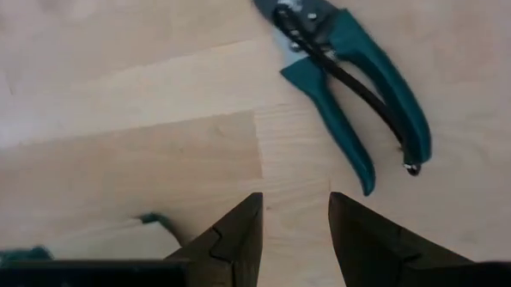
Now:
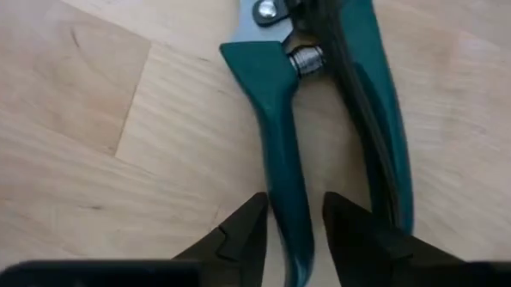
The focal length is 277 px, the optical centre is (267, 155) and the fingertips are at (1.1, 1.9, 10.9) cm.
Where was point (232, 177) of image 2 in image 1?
[327, 156]
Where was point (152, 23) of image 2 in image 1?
[249, 102]
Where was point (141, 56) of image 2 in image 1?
[251, 120]
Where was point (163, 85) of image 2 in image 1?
[268, 128]
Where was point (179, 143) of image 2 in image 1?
[290, 153]
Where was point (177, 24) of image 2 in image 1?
[260, 95]
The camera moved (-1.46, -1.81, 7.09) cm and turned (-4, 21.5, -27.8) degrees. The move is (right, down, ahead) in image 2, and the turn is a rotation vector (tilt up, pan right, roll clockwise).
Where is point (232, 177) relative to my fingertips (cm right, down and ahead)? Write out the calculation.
In image 1: (327, 156)
Lens distortion: small
Without the rotation = (327, 156) rotated by (4, -21.5, 27.8) degrees = (223, 140)
Shift in y = 140 - 177 = -37 px
Pixels from centre = 140 - 155 = -15 px
Depth = (focal length * move down - pixels from centre * move ahead) / shift = (277 * (-1.81) - (-15) * 7.09) / (-37) = (-501.37 - (-106.35)) / (-37) = -395.02 / (-37) = 10.7 cm
Right of the camera = (x - centre x) * depth / focal length = (232 - 267) * 10.7 / 277 = -1.4 cm
Down from the camera = (y - centre y) * depth / focal length = (177 - 155) * 10.7 / 277 = 0.8 cm
From the fingertips = (right, down, depth) - fingertips = (-1.4, 0.8, 10.7) - (1.1, 1.9, 10.9) = (-2.5, -1.1, -0.2) cm
Would the fingertips close on that exact spot? maybe
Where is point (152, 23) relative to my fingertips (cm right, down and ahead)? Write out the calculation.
In image 1: (249, 102)
Lens distortion: small
Without the rotation = (249, 102) rotated by (4, -21.5, 27.8) degrees = (176, 48)
Shift in y = 48 - 23 = 25 px
Pixels from centre = 48 - 155 = -107 px
Depth = (focal length * move down - pixels from centre * move ahead) / shift = (277 * (-1.81) - (-107) * 7.09) / 25 = (-501.37 - (-758.63)) / 25 = 257.26 / 25 = 10.3 cm
Right of the camera = (x - centre x) * depth / focal length = (152 - 267) * 10.3 / 277 = -4.3 cm
Down from the camera = (y - centre y) * depth / focal length = (23 - 155) * 10.3 / 277 = -4.9 cm
From the fingertips = (right, down, depth) - fingertips = (-4.3, -4.9, 10.3) - (1.1, 1.9, 10.9) = (-5.4, -6.8, -0.6) cm
Would the fingertips close on that exact spot? no
